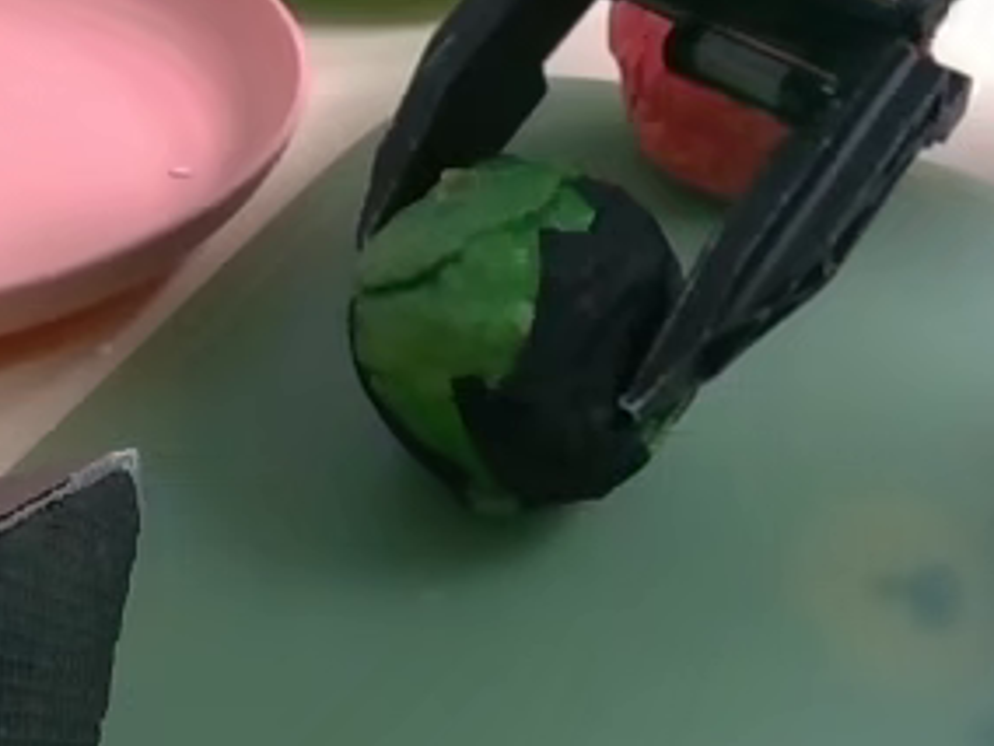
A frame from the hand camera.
A grasp on the dark green toy at pixel column 512, row 295 requires a jaw opening of about 4.8 cm.
The scene depth at the dark green toy at pixel column 512, row 295 is 21.3 cm.
